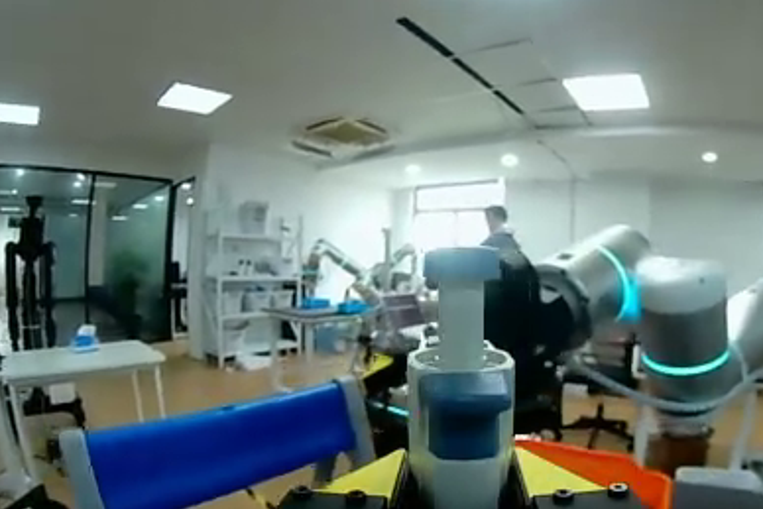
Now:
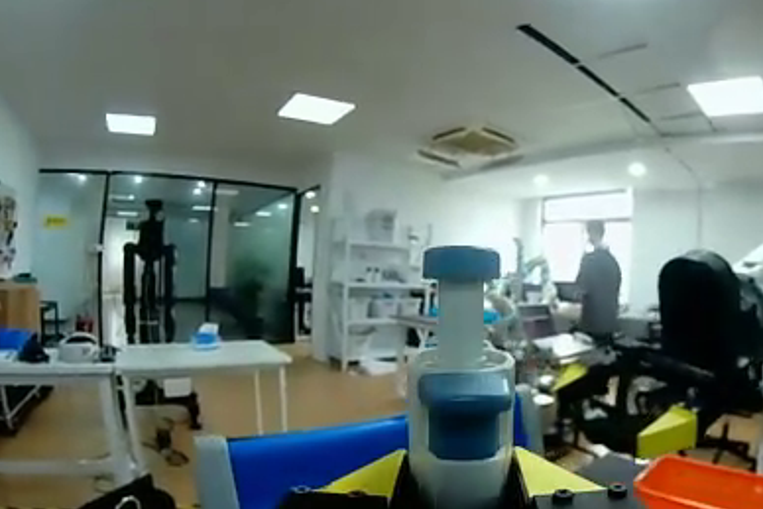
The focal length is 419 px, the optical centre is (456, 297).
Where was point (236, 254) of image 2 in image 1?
[114, 250]
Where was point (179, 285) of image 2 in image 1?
[59, 285]
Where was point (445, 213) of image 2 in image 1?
[317, 203]
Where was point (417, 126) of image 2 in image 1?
[293, 117]
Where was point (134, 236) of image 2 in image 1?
[15, 235]
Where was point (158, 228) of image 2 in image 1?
[38, 226]
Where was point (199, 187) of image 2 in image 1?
[79, 180]
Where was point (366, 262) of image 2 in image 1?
[239, 254]
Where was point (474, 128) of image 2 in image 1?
[348, 119]
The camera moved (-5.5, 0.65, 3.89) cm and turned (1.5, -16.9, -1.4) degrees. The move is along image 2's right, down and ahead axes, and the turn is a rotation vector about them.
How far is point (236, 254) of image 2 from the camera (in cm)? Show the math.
In image 1: (114, 250)
Lens distortion: too large to triangulate
Depth ≈ 518.0 cm
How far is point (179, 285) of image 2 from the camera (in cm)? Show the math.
In image 1: (59, 285)
Lens distortion: too large to triangulate
Depth ≈ 464.8 cm
